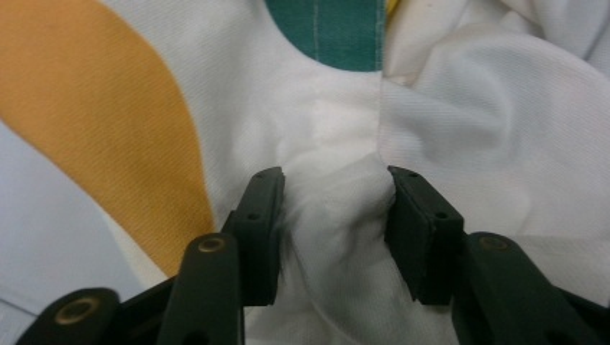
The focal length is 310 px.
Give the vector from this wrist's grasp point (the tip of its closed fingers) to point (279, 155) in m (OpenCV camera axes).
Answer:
(-0.019, -0.012, 0.001)

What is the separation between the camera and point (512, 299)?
54 millimetres

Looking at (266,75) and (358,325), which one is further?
(266,75)

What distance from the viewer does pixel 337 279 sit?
0.293 ft

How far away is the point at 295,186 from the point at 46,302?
126 millimetres

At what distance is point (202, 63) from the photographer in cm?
9.9

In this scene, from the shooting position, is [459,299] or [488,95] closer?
[459,299]

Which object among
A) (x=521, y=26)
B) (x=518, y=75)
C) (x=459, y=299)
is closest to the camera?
(x=459, y=299)

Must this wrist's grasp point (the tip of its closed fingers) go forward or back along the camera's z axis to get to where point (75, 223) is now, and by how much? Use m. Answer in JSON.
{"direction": "forward", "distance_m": 0.029}

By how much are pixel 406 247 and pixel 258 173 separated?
5.1cm

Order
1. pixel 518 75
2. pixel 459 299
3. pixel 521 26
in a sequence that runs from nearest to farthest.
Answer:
1. pixel 459 299
2. pixel 518 75
3. pixel 521 26

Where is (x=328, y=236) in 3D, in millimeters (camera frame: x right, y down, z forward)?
(7, 18, 89)

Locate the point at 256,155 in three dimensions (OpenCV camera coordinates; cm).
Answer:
(-1.7, -0.6, 11.2)

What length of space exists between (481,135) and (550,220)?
0.038 meters

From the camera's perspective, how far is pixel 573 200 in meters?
0.103

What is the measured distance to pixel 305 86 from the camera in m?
0.113

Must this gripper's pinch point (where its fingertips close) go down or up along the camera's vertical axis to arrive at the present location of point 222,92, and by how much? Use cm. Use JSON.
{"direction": "up", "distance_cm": 3.3}

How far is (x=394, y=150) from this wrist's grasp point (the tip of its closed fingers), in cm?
2.6

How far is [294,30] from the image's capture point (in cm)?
11.2

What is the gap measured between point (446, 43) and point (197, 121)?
9.1 cm

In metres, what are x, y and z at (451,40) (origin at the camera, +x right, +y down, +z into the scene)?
(0.053, -0.047, 0.111)

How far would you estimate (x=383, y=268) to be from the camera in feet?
0.304

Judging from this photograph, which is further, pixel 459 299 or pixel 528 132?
pixel 528 132

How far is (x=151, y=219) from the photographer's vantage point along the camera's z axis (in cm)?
9.5

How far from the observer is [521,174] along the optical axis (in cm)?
11.0

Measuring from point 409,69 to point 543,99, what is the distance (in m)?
0.054

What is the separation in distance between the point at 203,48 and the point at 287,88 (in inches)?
1.24
